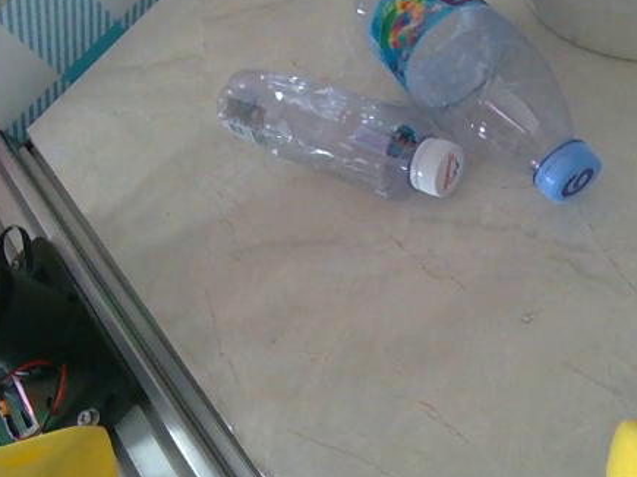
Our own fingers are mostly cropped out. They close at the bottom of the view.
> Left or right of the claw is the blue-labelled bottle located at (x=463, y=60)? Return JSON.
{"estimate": "right"}
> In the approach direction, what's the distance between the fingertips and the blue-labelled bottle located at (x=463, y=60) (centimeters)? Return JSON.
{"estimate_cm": 26.0}
